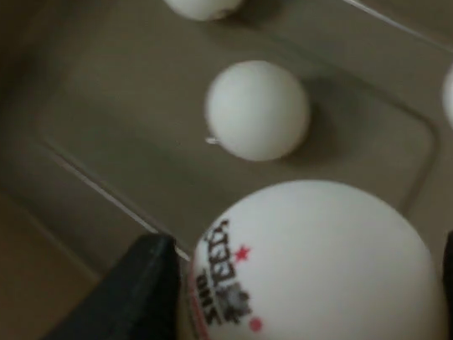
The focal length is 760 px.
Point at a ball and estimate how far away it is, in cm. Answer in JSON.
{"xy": [315, 305], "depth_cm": 10.2}
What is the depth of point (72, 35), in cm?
37.7
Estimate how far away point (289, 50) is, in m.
0.340
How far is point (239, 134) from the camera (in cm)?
31.1
